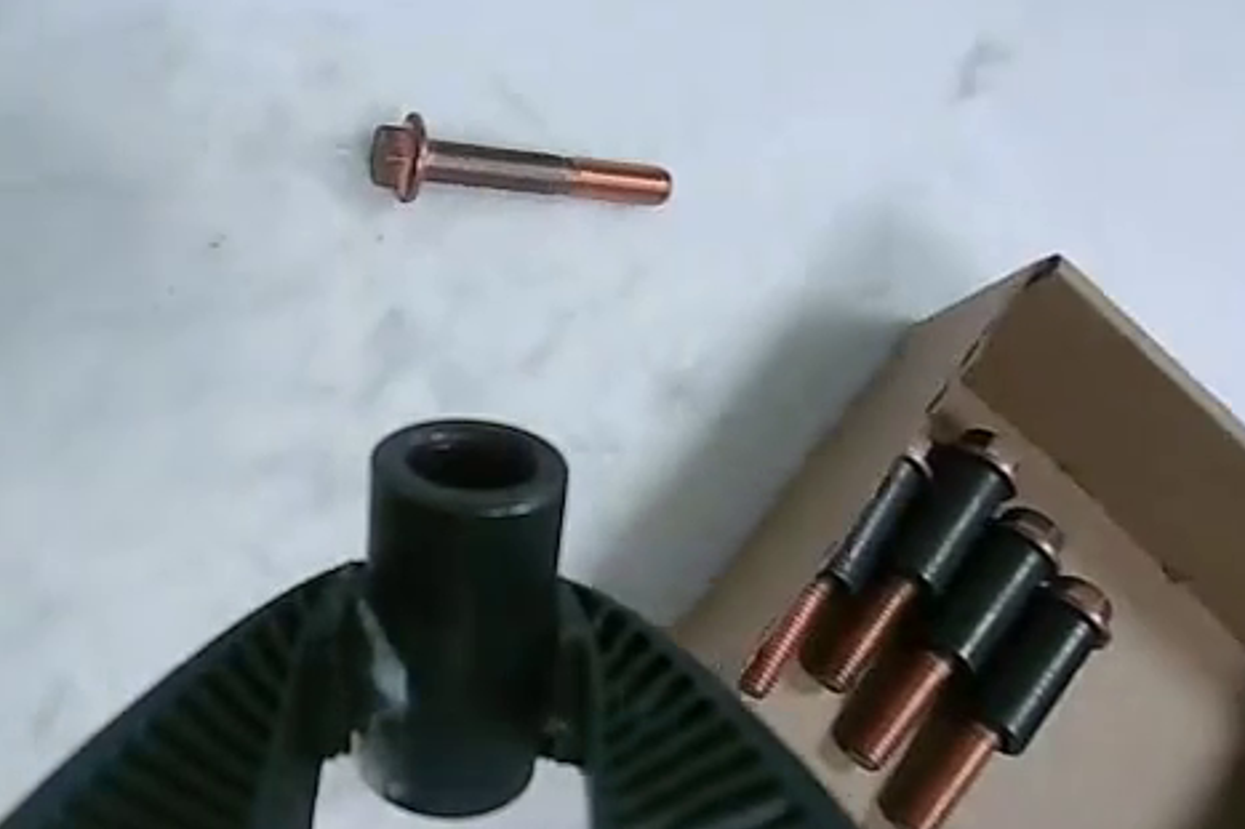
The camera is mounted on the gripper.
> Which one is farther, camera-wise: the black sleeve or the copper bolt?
the copper bolt
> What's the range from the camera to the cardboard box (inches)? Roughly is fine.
approximately 11 inches
